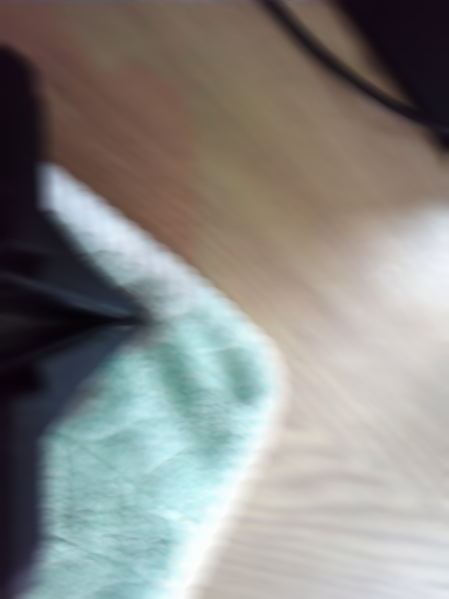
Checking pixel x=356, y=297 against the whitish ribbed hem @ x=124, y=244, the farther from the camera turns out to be pixel x=356, y=297.
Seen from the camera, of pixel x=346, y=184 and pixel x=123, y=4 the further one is pixel x=346, y=184.
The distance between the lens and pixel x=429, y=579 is 19.9 cm.
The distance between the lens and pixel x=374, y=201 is 18.8 cm.
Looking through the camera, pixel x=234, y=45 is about 15.7 cm away.
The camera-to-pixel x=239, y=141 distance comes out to 15.7 cm.
